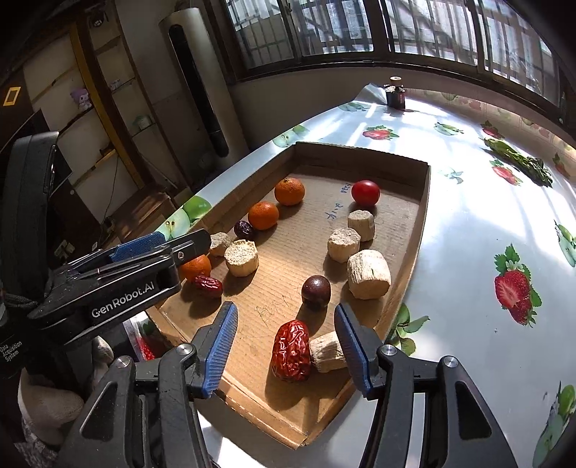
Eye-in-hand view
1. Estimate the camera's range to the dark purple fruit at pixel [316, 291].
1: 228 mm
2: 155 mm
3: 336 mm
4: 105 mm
2
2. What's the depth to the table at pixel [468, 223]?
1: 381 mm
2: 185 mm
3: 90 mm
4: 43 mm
2
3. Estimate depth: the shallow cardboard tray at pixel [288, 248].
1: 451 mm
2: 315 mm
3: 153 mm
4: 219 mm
4
